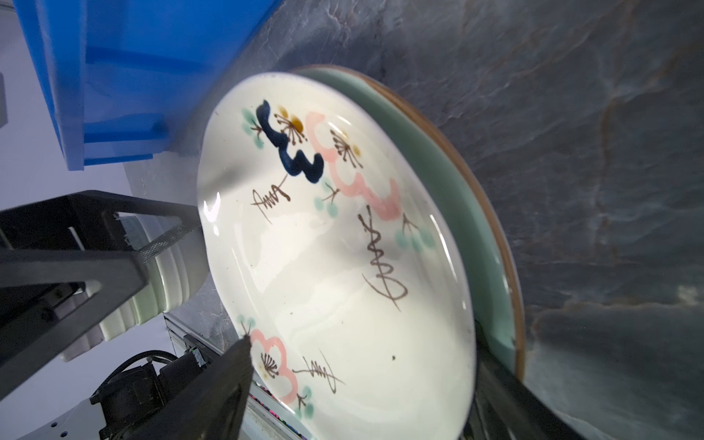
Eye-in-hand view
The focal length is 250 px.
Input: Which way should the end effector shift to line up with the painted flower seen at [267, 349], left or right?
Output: left
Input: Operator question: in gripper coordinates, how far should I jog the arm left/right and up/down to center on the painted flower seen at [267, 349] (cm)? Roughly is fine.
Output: 7 left / 8 down
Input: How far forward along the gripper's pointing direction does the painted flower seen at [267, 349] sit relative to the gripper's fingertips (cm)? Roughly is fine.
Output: 6
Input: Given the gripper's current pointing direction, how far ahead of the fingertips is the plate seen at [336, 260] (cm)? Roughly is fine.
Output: 5
